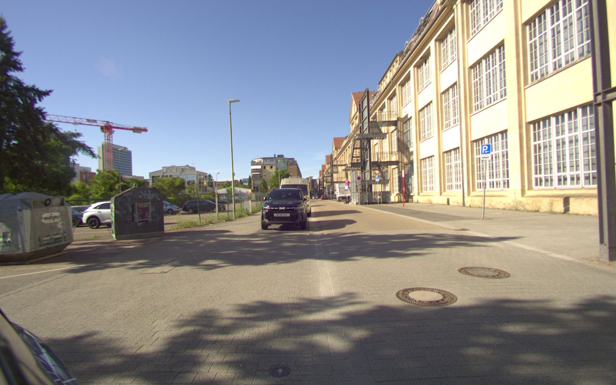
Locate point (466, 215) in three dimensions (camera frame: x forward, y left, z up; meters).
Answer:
(16.16, -7.76, -1.11)

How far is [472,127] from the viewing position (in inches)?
931

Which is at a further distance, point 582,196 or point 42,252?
point 582,196

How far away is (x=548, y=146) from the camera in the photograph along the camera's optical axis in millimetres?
16588

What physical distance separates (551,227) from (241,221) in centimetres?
1355

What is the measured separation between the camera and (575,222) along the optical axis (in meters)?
11.3

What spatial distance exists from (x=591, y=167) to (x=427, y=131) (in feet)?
65.3

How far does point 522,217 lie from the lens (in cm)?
1404

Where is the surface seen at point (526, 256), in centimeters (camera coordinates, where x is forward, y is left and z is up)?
(678, -447, -126)

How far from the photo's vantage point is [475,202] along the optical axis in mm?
22932

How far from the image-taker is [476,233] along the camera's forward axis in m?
10.3

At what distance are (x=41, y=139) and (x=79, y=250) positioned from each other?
125 ft

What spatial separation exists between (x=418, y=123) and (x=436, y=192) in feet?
29.2

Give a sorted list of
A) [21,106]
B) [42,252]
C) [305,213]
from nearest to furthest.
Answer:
[42,252], [305,213], [21,106]

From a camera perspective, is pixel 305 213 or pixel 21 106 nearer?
pixel 305 213

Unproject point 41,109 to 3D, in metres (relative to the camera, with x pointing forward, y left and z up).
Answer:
(37.36, 31.16, 9.41)

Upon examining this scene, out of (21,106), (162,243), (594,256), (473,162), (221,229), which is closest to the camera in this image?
(594,256)

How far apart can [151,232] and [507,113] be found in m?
20.1

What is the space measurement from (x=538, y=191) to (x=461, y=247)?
489 inches

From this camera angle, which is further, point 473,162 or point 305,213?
point 473,162

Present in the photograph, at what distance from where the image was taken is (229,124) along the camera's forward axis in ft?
61.6

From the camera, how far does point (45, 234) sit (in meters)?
7.71

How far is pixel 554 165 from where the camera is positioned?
16138mm
